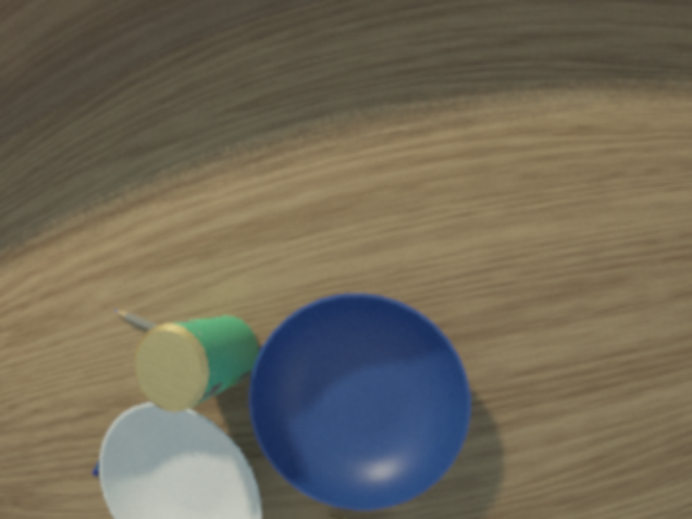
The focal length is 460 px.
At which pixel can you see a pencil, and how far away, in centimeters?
(137,320), 44.6 centimeters

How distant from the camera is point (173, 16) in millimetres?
473

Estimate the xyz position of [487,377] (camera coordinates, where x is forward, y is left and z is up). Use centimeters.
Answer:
(40.0, -13.0, -10.7)

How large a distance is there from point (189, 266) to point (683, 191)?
1.665 feet

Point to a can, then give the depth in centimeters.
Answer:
(193, 360), 31.4 centimeters

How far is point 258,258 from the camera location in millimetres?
439

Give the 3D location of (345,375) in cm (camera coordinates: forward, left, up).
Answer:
(41.5, 0.2, -10.6)

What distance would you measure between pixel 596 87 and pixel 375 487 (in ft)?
1.478

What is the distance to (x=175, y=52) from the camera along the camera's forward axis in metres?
0.473

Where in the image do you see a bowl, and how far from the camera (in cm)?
(360, 400), 41.1 cm

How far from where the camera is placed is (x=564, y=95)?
0.409 metres

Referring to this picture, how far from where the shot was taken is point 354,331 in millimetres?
411

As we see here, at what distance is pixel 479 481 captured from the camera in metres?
0.393

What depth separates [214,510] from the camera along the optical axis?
425mm

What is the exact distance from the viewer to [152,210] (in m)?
0.461

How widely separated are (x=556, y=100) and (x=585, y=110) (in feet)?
0.101
